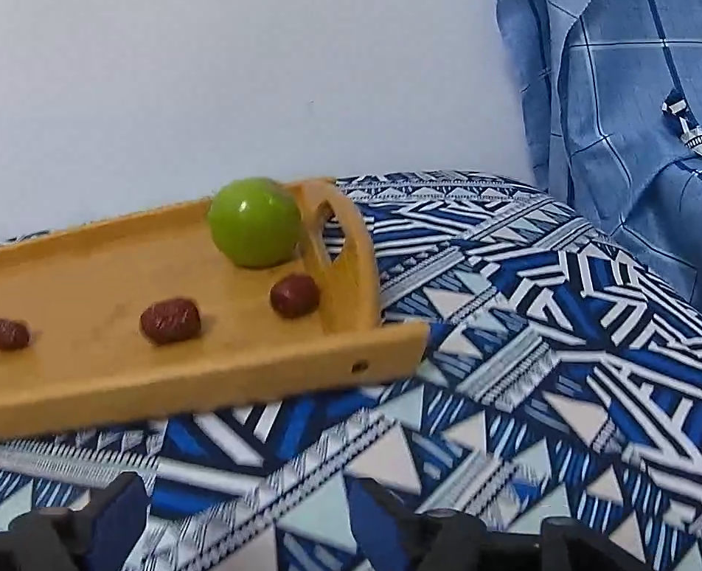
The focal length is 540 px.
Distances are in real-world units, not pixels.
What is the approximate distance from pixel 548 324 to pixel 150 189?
478mm

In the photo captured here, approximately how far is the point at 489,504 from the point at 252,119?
0.51 meters

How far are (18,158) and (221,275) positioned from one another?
1.311 ft

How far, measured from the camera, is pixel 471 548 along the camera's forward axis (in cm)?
8.0

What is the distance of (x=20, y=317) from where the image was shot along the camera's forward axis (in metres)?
0.32

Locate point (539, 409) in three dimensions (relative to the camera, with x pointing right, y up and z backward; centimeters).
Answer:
(8.5, -5.2, -23.0)

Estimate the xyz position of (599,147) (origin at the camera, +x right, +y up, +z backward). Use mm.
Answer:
(253, 142, -503)

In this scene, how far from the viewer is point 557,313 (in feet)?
0.99

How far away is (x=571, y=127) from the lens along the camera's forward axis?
0.52 metres

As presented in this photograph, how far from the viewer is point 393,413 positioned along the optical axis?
230mm

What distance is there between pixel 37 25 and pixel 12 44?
0.120 feet

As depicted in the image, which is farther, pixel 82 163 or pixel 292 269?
pixel 82 163

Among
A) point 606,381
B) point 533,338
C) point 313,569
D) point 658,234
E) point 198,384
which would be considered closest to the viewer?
point 313,569

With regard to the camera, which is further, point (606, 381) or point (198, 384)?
point (606, 381)

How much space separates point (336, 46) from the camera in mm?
567

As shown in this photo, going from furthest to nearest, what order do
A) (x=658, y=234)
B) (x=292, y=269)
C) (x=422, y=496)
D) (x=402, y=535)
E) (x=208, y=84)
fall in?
(x=208, y=84), (x=658, y=234), (x=292, y=269), (x=422, y=496), (x=402, y=535)

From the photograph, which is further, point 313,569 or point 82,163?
point 82,163

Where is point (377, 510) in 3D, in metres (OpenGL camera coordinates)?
(0.006, -0.044, -0.102)

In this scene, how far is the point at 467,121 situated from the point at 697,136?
0.28 m

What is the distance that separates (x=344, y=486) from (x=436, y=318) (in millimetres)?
125

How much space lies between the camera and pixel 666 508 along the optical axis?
0.583 feet

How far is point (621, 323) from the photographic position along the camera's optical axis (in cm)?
29.6

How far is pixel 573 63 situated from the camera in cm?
49.3
